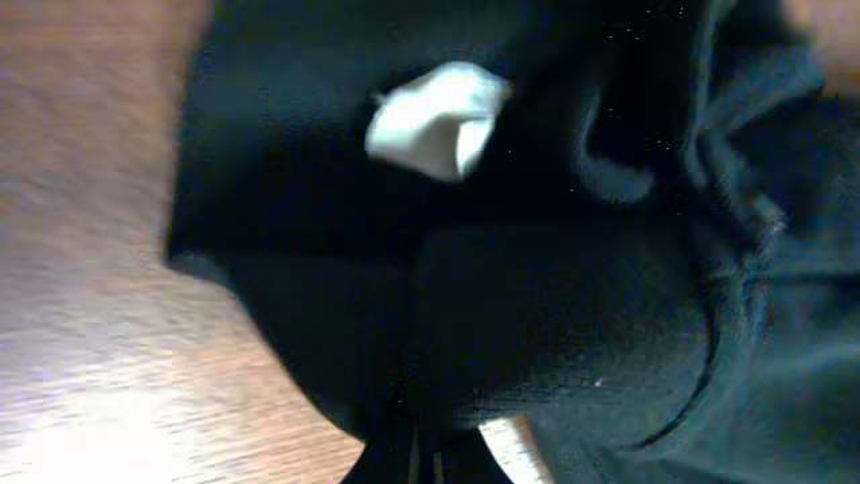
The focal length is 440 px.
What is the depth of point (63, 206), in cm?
9.9
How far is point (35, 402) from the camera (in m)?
0.107
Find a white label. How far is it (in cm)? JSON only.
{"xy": [437, 123], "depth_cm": 11.0}
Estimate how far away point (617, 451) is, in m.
0.140
